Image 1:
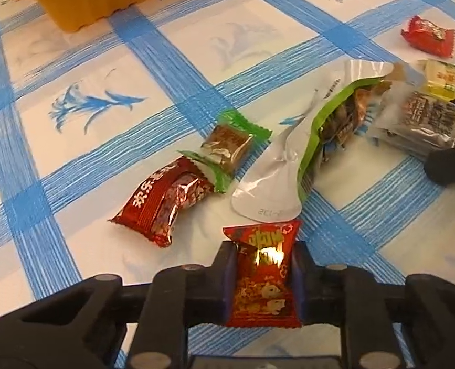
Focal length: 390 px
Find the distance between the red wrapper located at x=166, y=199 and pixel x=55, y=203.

7.1 cm

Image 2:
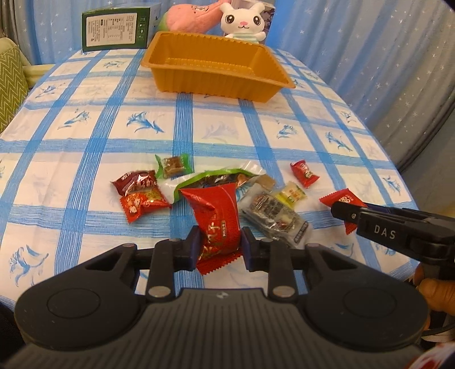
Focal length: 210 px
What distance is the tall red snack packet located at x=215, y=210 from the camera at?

14.3 cm

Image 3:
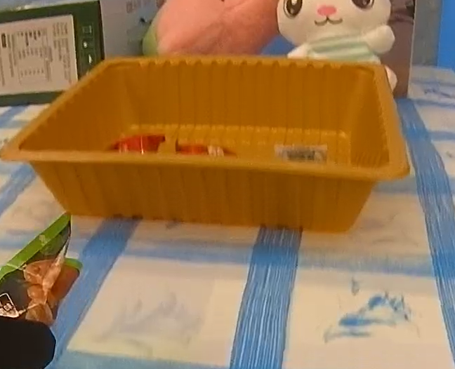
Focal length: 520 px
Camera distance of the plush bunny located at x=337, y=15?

52.5 cm

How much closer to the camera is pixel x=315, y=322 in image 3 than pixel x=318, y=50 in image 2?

45.0 cm

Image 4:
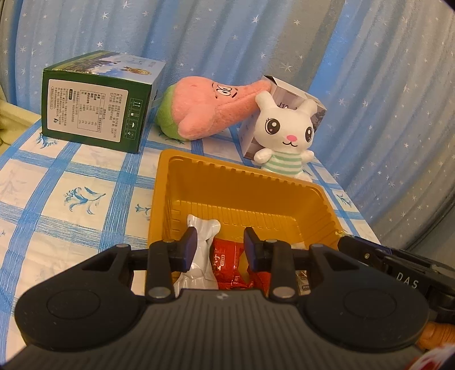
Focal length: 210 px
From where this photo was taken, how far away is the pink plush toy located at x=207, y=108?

38.3 cm

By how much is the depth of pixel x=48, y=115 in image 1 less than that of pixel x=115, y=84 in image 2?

10.7 cm

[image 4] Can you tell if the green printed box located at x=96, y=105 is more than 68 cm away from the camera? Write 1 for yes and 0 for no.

0

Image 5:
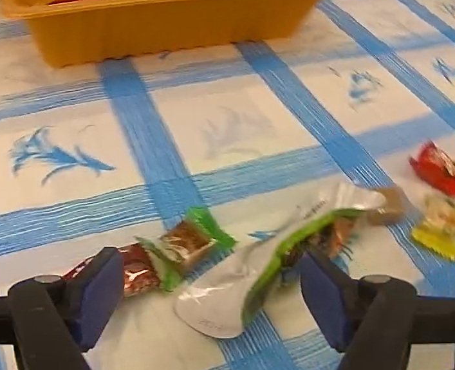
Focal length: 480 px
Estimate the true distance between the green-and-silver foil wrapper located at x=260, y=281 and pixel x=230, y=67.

21.3 cm

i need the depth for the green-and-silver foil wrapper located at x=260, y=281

19.7 cm

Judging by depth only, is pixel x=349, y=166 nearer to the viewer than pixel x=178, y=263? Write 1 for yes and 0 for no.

0

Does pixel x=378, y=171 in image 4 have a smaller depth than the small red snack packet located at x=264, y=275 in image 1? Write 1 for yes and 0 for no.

0

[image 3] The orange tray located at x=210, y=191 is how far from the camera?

34.6 cm

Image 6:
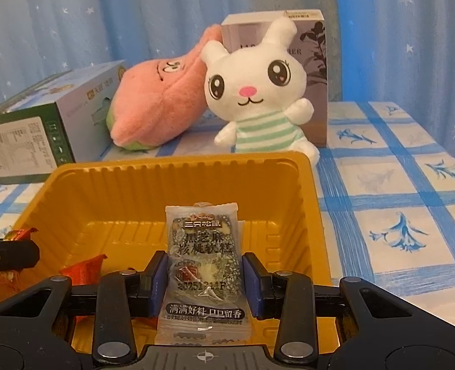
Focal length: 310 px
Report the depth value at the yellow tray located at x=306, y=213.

22.7 cm

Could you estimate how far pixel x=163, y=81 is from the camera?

44.1 cm

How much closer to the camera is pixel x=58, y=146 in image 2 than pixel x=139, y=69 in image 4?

10.6 cm

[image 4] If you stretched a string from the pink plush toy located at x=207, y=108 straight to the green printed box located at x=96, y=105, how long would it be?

20.1 cm

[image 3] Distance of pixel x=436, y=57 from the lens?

79.7 cm

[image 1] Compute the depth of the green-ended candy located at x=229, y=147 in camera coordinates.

19.6 cm

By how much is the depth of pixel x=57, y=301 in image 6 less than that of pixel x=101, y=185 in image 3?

29.0 cm

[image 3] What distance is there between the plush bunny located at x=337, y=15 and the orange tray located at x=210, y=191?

28.5 cm

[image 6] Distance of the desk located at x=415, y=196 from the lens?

32.0 cm

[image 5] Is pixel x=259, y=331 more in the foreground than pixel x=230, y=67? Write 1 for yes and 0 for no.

1

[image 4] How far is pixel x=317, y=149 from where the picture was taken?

72.6 cm

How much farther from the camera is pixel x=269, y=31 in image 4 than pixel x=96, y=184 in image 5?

23.2 cm

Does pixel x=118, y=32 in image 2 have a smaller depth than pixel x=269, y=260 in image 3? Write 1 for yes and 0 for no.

0

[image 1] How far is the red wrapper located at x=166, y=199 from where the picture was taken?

18.2 cm

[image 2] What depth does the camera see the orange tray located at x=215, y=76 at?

32.6 cm

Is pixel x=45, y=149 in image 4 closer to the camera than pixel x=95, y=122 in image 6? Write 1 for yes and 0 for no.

1

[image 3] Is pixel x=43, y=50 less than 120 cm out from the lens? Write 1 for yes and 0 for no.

1

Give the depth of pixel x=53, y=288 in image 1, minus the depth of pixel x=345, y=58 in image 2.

-52.4 cm

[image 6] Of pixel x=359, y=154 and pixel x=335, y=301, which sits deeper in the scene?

pixel x=359, y=154

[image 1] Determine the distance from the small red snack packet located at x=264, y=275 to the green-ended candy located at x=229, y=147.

7.8 cm

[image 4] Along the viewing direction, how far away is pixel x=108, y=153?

32.3 cm

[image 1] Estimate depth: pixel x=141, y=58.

26.4 cm

